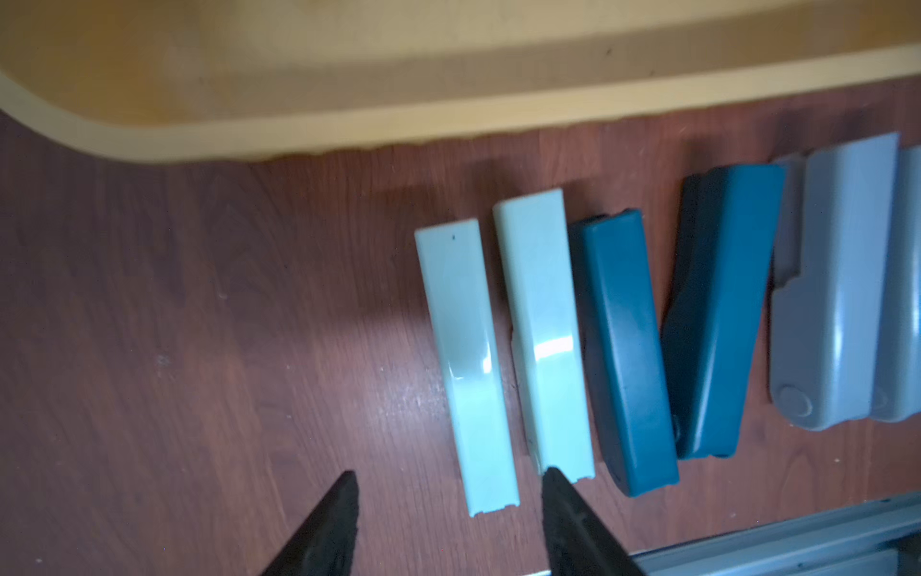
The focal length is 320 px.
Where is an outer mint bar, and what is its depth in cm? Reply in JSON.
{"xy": [466, 364], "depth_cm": 14.4}
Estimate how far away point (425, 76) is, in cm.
15.3
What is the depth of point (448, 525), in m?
0.19
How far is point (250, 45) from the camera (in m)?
0.15
